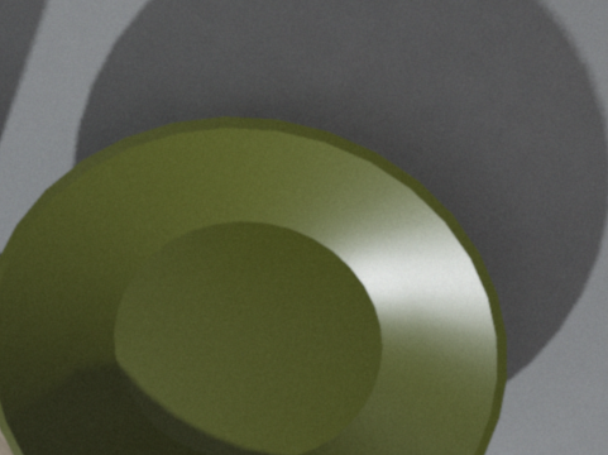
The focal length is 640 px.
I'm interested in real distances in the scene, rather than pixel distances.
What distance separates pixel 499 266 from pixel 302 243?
64mm

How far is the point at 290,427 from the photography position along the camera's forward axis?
220 mm

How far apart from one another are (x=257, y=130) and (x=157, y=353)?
0.087m

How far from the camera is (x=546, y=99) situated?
0.192 metres

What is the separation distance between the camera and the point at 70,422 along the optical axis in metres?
0.208

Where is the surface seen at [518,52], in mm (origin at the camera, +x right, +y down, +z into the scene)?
(61, -50, 188)

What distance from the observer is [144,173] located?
180mm

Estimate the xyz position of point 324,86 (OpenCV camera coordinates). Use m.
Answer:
(0.006, -0.041, 0.191)

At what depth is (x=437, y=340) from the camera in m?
0.200

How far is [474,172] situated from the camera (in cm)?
19.8

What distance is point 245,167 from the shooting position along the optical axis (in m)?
0.182

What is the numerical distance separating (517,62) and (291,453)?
0.480 feet

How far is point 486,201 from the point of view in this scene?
0.201 meters

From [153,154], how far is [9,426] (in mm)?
100
